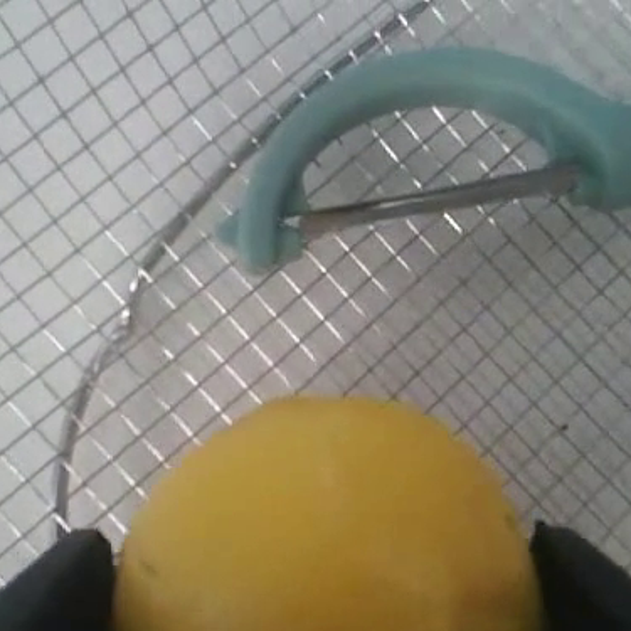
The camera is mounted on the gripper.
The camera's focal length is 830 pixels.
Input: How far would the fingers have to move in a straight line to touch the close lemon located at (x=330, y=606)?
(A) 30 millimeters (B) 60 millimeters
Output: A
